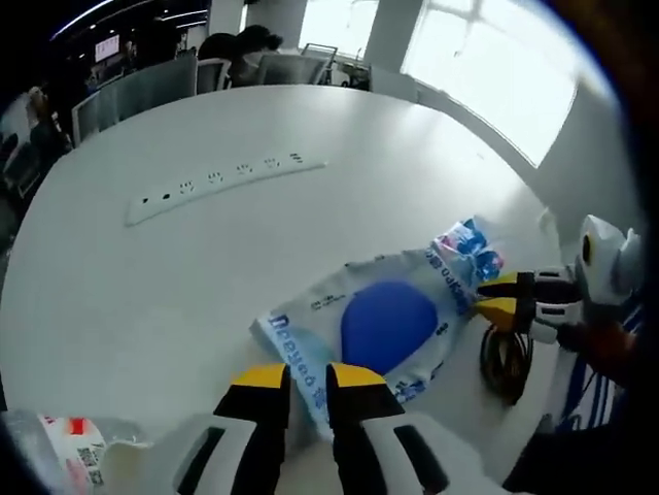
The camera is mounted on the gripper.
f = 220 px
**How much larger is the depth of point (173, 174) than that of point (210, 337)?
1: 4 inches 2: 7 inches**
1

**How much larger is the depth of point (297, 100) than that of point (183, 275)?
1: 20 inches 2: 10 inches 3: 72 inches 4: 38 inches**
2

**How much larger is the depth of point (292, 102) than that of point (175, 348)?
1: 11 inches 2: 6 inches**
1

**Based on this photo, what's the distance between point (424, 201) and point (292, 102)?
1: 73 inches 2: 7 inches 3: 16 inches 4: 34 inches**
3

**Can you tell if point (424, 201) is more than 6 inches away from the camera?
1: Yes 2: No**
1

